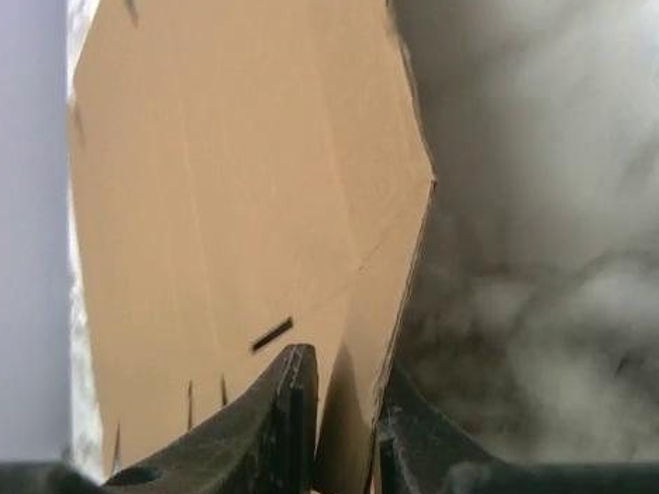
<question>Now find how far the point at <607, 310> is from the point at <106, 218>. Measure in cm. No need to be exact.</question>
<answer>roughly 43 centimeters</answer>
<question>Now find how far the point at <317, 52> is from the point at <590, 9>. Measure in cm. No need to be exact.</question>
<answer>roughly 9 centimeters</answer>
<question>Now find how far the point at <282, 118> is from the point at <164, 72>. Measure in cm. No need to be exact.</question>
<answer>roughly 16 centimeters</answer>
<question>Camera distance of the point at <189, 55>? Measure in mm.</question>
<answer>roughly 331 millimeters</answer>
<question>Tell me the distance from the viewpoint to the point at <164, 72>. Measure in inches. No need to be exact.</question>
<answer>roughly 14 inches</answer>
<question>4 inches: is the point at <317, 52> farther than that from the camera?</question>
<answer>yes</answer>
